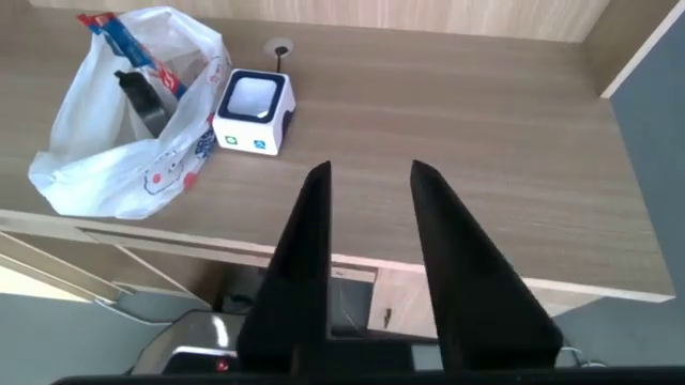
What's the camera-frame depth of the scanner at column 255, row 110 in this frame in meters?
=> 0.496 metres
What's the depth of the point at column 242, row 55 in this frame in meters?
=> 0.635 metres
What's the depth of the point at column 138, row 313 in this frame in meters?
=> 1.094 metres
